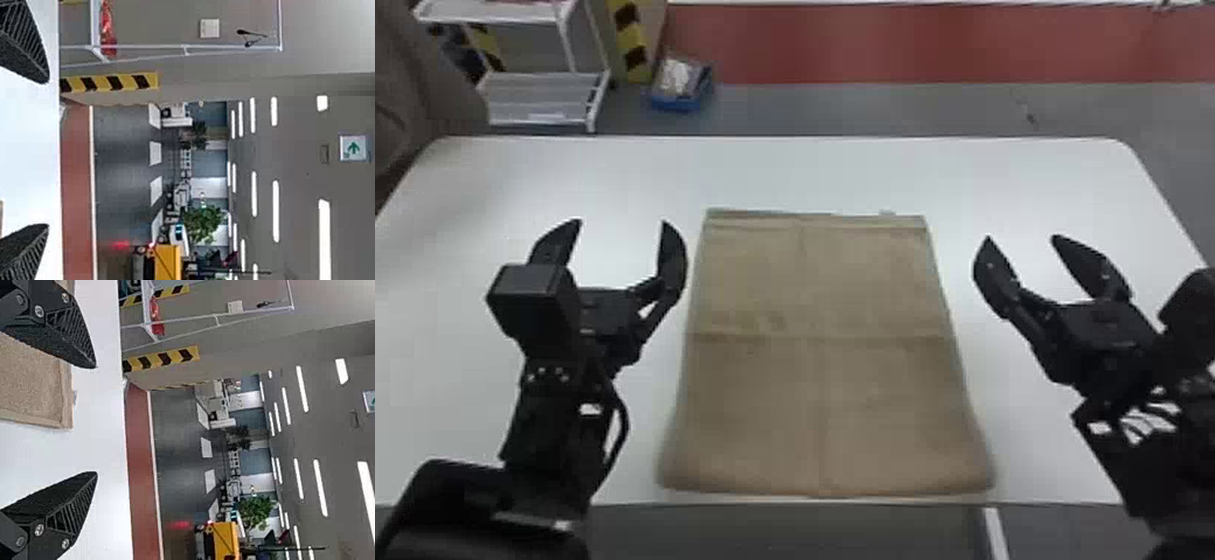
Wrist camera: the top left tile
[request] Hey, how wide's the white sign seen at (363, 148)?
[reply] 0.24 metres.
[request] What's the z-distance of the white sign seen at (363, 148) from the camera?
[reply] 2.75 metres.
